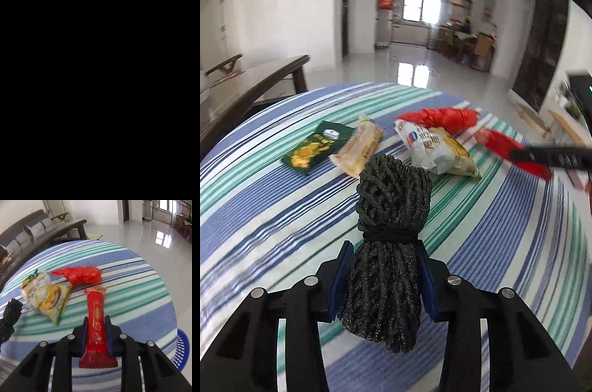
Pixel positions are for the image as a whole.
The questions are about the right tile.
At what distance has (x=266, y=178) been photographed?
0.583 feet

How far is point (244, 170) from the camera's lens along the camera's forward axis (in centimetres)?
18.2

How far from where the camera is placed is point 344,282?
0.086 meters

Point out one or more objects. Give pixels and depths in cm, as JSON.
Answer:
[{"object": "striped tablecloth", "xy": [233, 217], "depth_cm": 14.1}]

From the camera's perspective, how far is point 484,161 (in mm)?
232

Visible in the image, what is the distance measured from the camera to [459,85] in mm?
1893

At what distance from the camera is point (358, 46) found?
2541 mm

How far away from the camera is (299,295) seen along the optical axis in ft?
0.202

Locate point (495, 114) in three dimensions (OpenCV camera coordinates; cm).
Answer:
(100.1, -81.8, 152.8)

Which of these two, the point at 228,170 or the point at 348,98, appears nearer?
the point at 228,170

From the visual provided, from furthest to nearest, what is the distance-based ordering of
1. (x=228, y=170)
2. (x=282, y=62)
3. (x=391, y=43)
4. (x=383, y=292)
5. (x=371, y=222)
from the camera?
(x=391, y=43) > (x=282, y=62) > (x=228, y=170) > (x=371, y=222) > (x=383, y=292)

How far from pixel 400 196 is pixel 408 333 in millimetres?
81

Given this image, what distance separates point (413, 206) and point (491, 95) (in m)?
2.556

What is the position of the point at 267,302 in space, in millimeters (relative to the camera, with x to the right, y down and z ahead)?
(-54, 45, 55)

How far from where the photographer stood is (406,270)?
9.3cm

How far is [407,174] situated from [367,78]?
6.642ft

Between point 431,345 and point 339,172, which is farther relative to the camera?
point 339,172

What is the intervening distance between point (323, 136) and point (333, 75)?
2.139m
